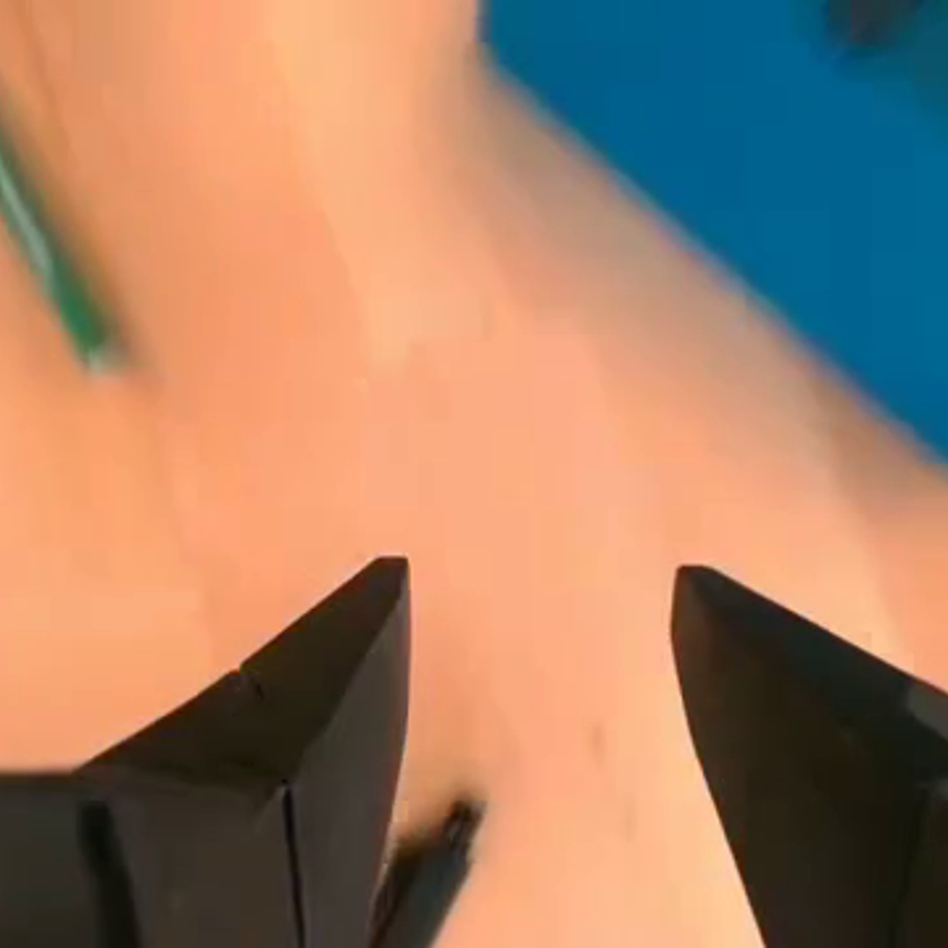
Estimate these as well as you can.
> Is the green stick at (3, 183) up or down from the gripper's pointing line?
up
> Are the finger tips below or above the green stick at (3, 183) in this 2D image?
below
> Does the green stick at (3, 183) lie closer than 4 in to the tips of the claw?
no
